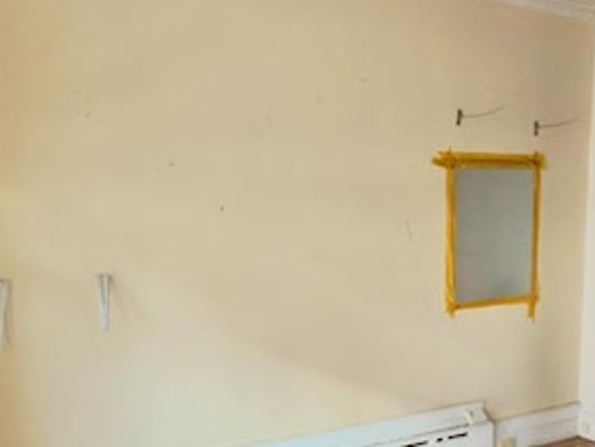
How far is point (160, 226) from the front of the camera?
2.37 m

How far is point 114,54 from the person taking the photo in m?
2.34

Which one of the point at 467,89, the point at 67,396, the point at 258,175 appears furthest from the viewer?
the point at 467,89

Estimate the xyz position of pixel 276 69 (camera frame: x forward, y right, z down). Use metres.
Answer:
(2.64, -0.10, -0.64)

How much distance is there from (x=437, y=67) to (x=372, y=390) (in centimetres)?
165

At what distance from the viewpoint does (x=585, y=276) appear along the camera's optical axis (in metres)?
3.49

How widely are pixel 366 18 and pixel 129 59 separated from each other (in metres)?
1.14

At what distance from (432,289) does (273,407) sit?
1045mm

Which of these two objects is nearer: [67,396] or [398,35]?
[67,396]

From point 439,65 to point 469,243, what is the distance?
0.91m

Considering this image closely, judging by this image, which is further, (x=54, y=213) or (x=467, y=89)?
(x=467, y=89)

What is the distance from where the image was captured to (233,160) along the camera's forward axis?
2.52 metres

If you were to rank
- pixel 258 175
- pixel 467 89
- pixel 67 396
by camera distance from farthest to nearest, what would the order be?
pixel 467 89 → pixel 258 175 → pixel 67 396

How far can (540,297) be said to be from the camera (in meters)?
3.33

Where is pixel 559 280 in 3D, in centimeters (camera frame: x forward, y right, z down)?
(340, 155, 36)

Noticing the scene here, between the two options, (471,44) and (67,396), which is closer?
(67,396)

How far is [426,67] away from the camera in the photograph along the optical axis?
3004 mm

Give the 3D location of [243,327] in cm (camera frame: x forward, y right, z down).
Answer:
(251, -24, 48)

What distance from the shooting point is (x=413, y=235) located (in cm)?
293

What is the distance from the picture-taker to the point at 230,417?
247 centimetres

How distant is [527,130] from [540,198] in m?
0.39

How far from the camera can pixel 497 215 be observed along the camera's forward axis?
10.5 feet

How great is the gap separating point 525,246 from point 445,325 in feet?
2.31
